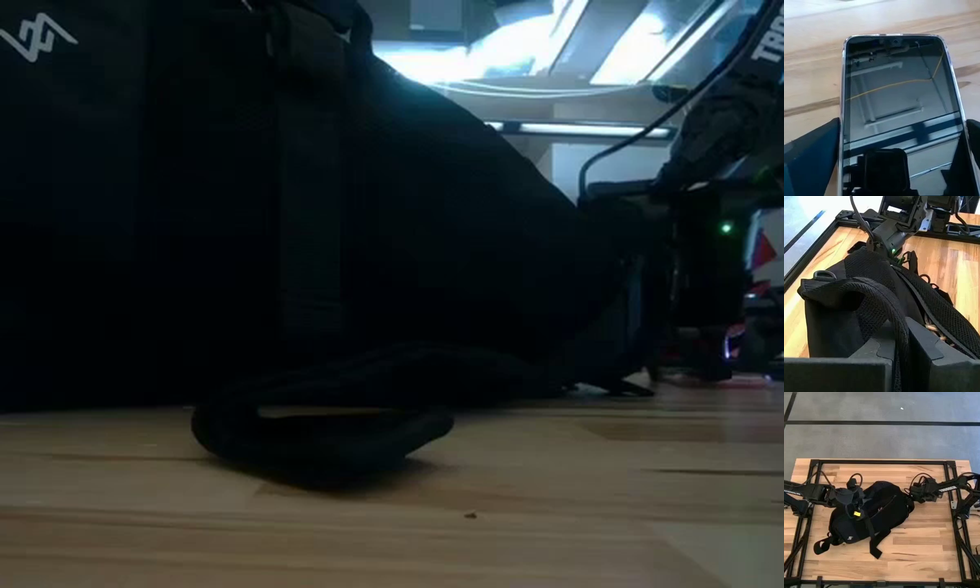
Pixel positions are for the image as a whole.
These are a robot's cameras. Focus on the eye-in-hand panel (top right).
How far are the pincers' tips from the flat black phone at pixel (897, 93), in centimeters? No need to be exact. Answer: 2 cm
